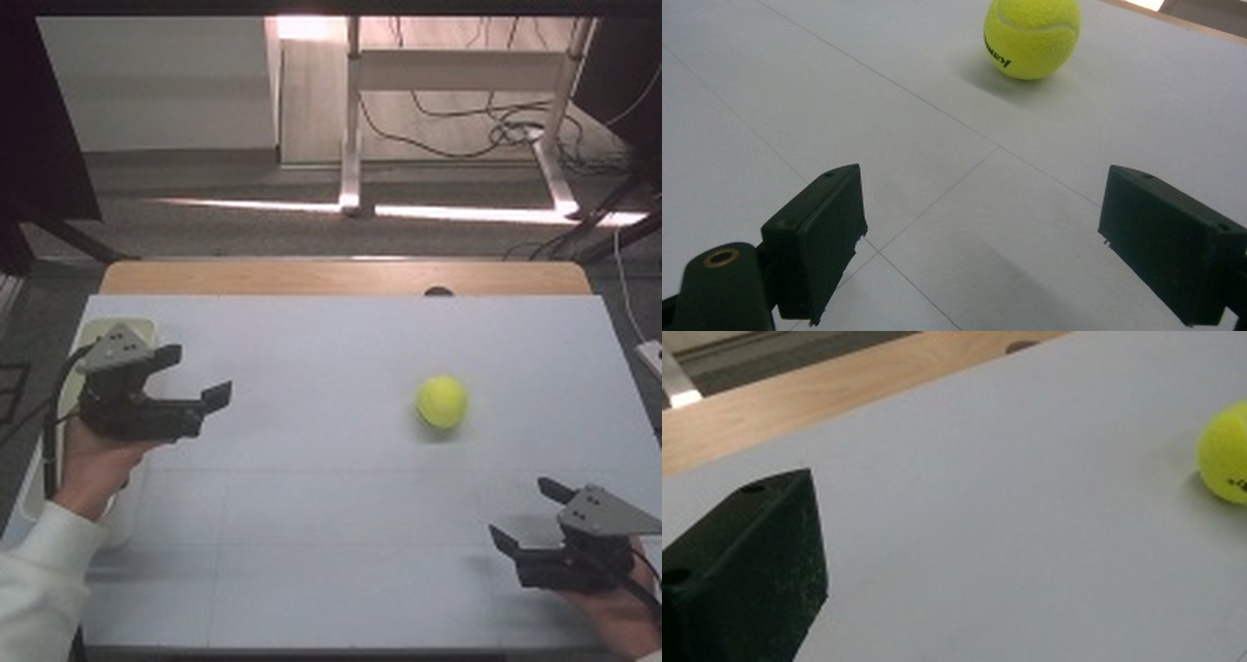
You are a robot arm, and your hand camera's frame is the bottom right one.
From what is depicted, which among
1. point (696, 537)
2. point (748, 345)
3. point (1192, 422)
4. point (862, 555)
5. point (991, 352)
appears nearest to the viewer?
point (696, 537)

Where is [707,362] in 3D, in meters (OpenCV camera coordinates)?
(-0.696, -0.374, 1.691)

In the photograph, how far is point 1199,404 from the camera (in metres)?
0.450

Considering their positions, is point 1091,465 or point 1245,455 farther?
point 1091,465

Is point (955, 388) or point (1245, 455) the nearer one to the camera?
point (1245, 455)

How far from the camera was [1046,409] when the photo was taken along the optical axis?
0.430 m

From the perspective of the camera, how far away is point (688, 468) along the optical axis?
39.8 centimetres

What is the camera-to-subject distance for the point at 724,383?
1.619 m

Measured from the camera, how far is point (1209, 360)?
0.505 m

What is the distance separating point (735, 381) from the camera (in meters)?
1.629

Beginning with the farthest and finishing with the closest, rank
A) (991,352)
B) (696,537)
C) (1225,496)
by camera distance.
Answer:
1. (991,352)
2. (1225,496)
3. (696,537)

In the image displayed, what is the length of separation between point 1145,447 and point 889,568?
21.4 centimetres

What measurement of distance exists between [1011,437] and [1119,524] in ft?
0.348

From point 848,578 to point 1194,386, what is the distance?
34.1cm

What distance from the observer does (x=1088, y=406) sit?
1.437ft

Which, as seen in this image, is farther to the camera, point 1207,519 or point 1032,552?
point 1207,519

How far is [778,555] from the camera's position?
0.286ft

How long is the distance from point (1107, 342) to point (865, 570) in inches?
13.24

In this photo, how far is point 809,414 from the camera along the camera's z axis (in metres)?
0.449

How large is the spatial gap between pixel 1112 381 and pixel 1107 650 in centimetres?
27.0

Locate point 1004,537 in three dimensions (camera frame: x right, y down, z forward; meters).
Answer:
(0.030, 0.025, 0.329)

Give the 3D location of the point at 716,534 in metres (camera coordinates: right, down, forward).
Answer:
(-0.032, 0.006, 0.080)

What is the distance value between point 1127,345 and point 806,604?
19.07 inches
